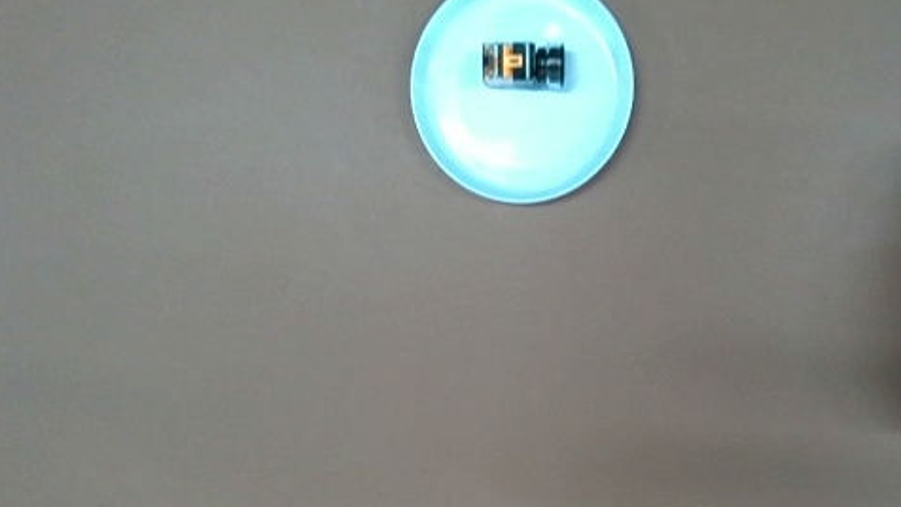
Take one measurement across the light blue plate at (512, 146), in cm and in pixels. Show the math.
Real span ≈ 18.4 cm
Opposite edges: (411, 86), (633, 86)
Span in pixels = 633 - 411 = 222 px
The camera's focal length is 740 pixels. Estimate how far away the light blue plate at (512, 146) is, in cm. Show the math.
Depth = focal length * real span / span in pixels = 740 * 18.4 / 222 = 61.3 cm
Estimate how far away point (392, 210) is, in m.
0.646
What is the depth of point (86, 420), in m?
0.695
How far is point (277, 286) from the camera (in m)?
0.663
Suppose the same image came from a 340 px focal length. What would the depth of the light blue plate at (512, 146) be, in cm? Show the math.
Depth = focal length * real span / span in pixels = 340 * 18.4 / 222 = 28.2 cm
